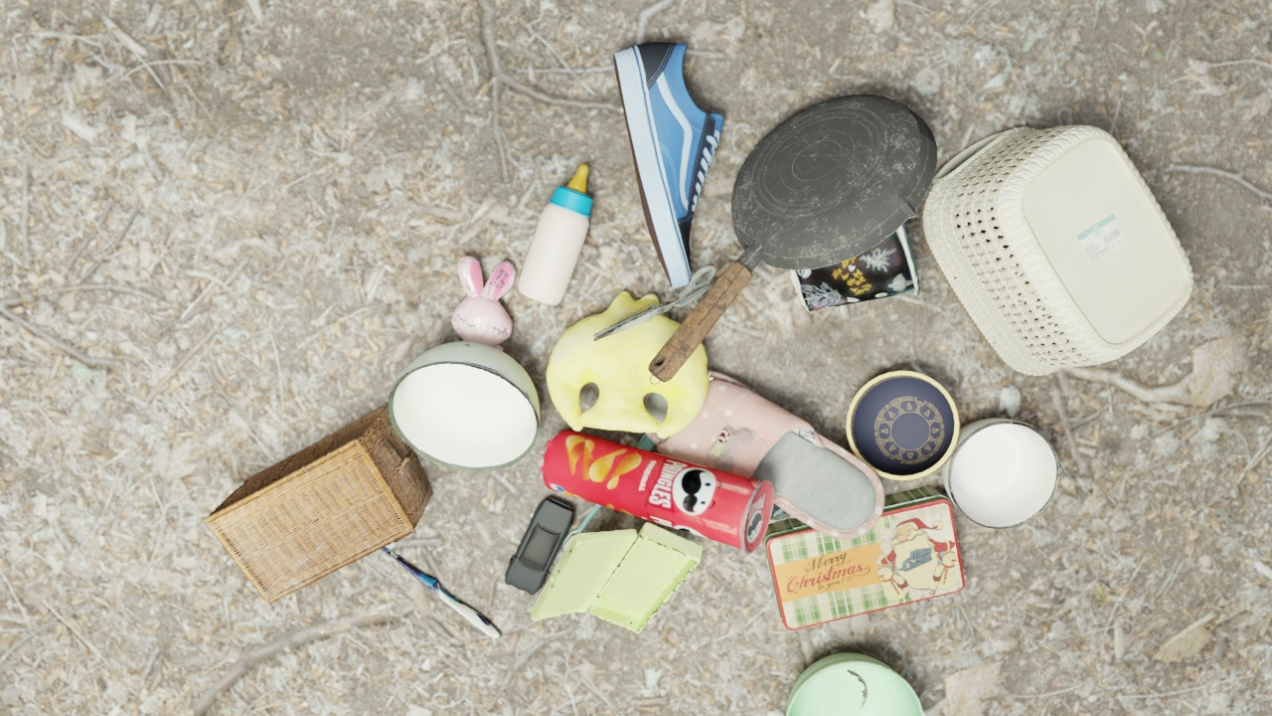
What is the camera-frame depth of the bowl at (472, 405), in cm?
93.8
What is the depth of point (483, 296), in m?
0.927
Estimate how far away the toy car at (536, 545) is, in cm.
100.1
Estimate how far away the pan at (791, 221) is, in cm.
85.1
